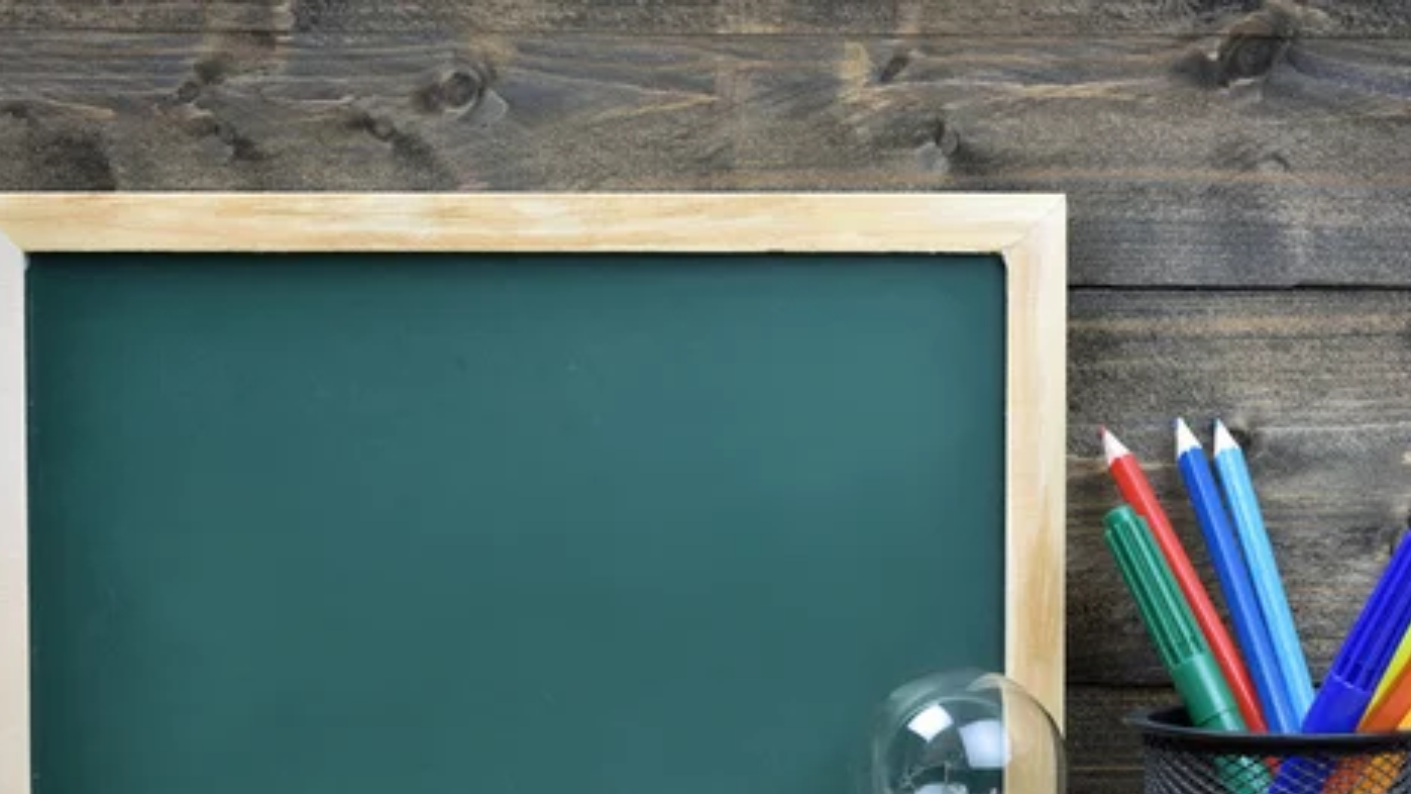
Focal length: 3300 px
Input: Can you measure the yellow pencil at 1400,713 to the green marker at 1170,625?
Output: Around 6.7 centimeters.
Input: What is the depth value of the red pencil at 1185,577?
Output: Depth: 91.5 centimeters.
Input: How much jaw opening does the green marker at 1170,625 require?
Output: 1.3 centimeters, roughly.
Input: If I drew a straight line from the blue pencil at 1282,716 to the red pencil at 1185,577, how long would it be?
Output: approx 4.7 centimeters
